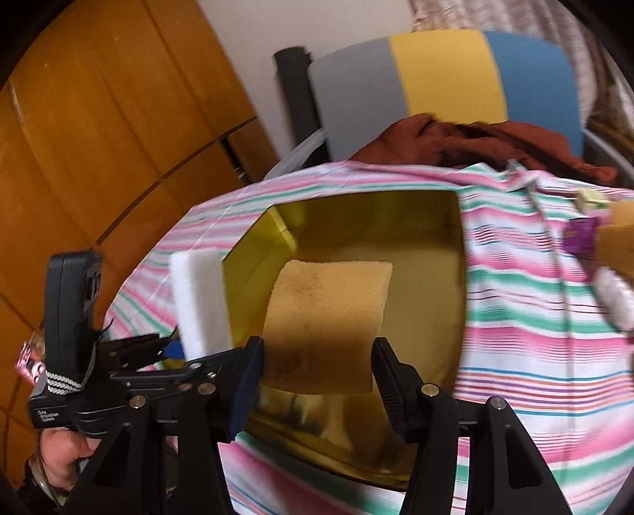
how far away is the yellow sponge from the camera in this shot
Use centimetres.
Approximately 11.4 cm.

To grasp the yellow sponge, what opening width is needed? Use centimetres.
Approximately 5.8 cm.

